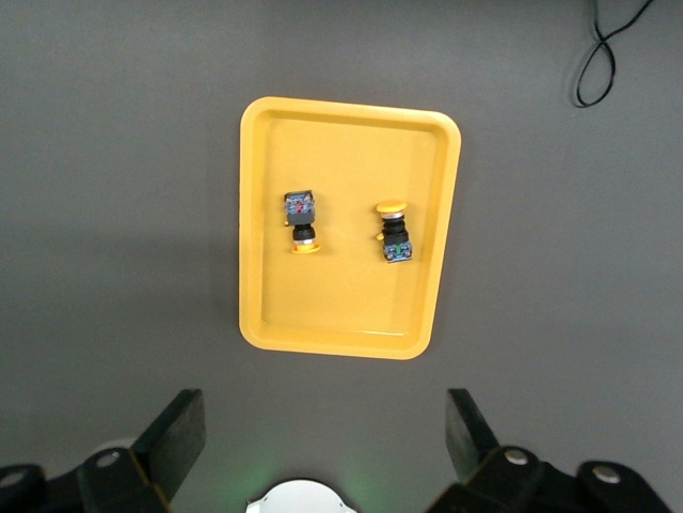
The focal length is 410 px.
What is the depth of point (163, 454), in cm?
12.0
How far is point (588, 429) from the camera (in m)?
0.647
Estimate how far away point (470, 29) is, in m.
0.483
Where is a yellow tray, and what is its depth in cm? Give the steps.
Pixel: (335, 299)
Opposite edges: (333, 354), (353, 105)
Size in pixels = sqrt((353 - 333)^2 + (354 - 105)^2) = 250 px
Physical size ≈ 33.3 cm
Depth = focal length * physical size / size in pixels = 410 * 33.3 / 250 = 54.6 cm
